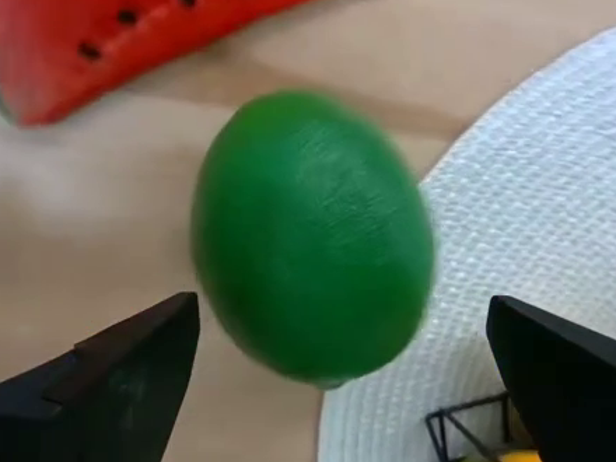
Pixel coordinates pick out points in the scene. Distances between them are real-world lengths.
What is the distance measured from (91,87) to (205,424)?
0.430 feet

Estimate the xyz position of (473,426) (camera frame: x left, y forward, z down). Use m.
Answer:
(-0.072, 0.192, 0.084)

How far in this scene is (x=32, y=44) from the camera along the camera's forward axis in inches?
5.26

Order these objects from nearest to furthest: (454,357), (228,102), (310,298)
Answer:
(310,298) < (228,102) < (454,357)

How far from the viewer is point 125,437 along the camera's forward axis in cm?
7.1

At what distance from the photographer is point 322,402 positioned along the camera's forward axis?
18.2 centimetres

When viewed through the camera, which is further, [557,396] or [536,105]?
[536,105]

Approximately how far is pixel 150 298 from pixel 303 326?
0.075 meters

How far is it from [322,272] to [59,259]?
0.102 metres

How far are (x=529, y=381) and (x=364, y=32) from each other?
0.121 metres

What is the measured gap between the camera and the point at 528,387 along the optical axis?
90 mm

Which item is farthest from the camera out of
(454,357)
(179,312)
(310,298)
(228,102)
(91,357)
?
(454,357)

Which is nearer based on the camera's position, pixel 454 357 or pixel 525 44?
pixel 525 44

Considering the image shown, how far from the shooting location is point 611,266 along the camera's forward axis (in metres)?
0.188

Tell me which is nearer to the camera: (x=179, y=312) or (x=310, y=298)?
(x=179, y=312)

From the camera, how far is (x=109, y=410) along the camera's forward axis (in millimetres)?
66

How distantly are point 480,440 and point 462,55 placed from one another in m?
0.159

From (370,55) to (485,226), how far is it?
0.257 ft

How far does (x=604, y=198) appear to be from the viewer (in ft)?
0.598

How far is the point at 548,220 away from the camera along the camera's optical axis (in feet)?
0.595

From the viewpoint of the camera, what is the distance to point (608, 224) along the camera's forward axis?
7.26 inches

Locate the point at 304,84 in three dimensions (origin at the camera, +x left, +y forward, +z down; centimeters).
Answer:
(0.1, 15.7, -5.0)

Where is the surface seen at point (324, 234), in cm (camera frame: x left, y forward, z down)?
(-0.4, 11.4, 0.1)
